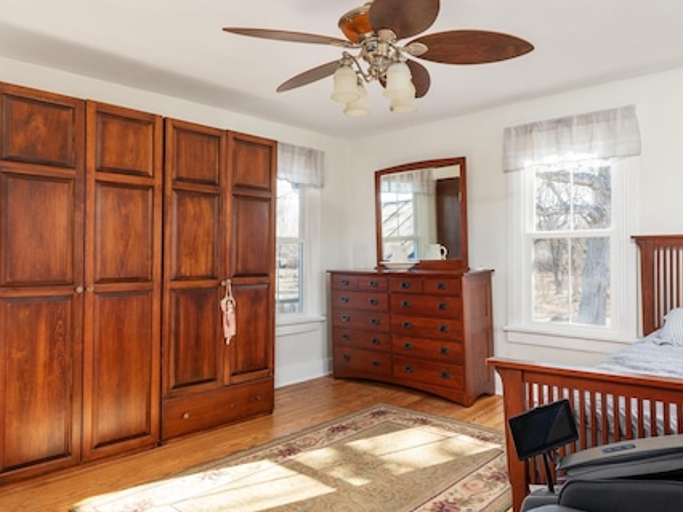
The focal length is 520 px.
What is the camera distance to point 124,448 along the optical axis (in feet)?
10.4

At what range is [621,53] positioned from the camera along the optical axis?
3.20 meters

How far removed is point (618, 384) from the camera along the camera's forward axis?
1754 mm

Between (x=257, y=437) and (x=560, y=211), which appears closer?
(x=257, y=437)

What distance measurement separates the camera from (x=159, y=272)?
335 centimetres

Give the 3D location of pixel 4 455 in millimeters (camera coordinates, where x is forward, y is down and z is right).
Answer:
(2748, 1037, -1753)

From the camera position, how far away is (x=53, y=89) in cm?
351

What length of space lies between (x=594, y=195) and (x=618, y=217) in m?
0.26

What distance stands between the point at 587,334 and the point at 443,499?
2015mm

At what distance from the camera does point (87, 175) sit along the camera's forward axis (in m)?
3.05

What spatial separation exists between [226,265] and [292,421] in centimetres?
122

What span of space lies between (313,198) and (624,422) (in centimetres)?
384

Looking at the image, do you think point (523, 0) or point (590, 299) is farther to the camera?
point (590, 299)

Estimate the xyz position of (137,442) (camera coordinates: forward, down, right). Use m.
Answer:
(3.23, 1.15, -1.26)

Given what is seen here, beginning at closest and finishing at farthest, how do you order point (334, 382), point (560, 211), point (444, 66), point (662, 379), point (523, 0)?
point (662, 379) → point (523, 0) → point (444, 66) → point (560, 211) → point (334, 382)

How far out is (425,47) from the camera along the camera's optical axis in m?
2.15

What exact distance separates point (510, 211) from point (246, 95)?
7.70 ft

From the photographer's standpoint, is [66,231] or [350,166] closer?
[66,231]

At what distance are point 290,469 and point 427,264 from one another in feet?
7.94

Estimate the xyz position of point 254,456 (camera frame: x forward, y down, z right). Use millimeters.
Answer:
(3097, 1202, -519)

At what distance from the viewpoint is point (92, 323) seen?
121 inches

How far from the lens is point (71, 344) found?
2.99m

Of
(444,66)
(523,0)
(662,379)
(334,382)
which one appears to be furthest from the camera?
(334,382)
